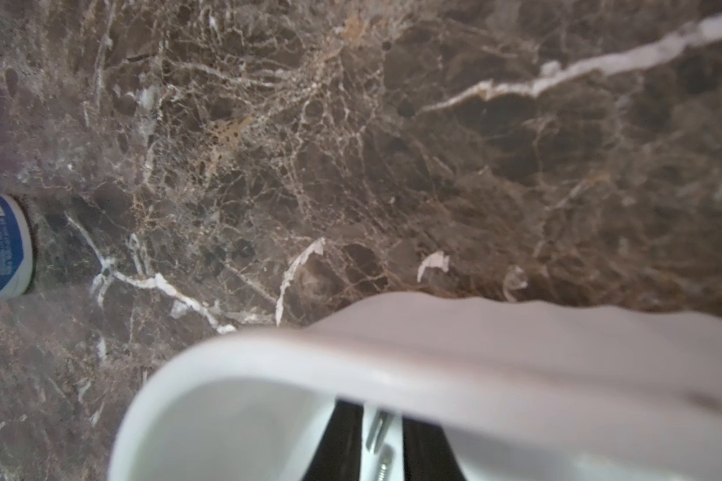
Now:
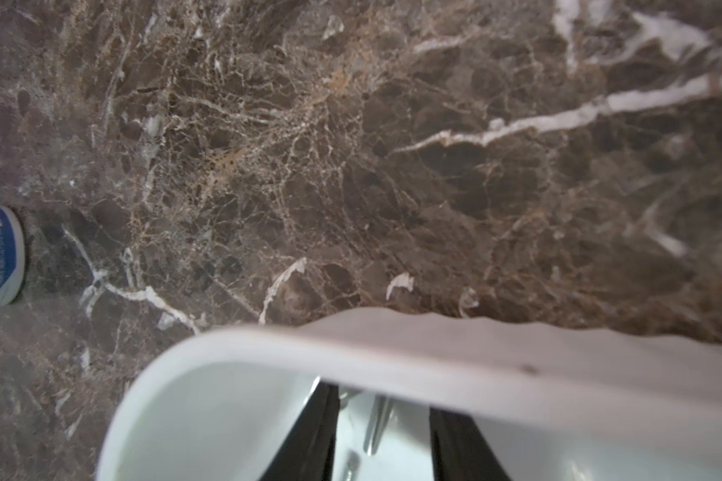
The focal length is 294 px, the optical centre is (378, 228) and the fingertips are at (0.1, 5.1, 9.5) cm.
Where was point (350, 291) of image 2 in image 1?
[376, 274]
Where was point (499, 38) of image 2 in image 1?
out of view
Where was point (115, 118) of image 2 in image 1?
[107, 92]
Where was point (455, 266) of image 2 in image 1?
[498, 242]
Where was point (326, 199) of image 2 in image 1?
[344, 171]
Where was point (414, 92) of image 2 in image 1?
[446, 36]
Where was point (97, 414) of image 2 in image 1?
[118, 402]
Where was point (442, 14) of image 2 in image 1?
out of view
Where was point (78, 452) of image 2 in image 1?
[104, 439]
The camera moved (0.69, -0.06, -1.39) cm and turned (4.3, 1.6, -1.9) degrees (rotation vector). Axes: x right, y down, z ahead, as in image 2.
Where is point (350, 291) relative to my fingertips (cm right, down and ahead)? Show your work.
Same point in image 1: (376, 274)
Lens distortion: small
With the camera's turn undone = (376, 274) rotated by (-4.3, -1.6, 1.9) degrees = (366, 297)
Disparity in x = 366 - 350 = 16 px
Pixels from centre = 366 - 378 = -12 px
Depth = (focal length · move right - pixels from centre · move ahead) / disparity = (294 · 0.69 - (-12) · (-1.39)) / 16 = (202.86 - 16.68) / 16 = 186.18 / 16 = 11.6 cm
Right of the camera ≈ -1.1 cm
Down from the camera ≈ 2.3 cm
From the fingertips = (right, down, depth) - fingertips = (-1.1, 2.3, 11.6) - (0.1, 5.1, 9.5) = (-1.2, -2.8, 2.1) cm
Between the fingers? no
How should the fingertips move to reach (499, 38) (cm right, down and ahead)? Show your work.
Same point in image 1: out of view, so can't triangulate
Depth ≈ 10.0 cm
Right of the camera ≈ 4.1 cm
Down from the camera ≈ -6.0 cm
From the fingertips = (right, down, depth) - fingertips = (4.1, -6.0, 10.0) - (0.1, 5.1, 9.5) = (4.0, -11.1, 0.5) cm
Between the fingers? no
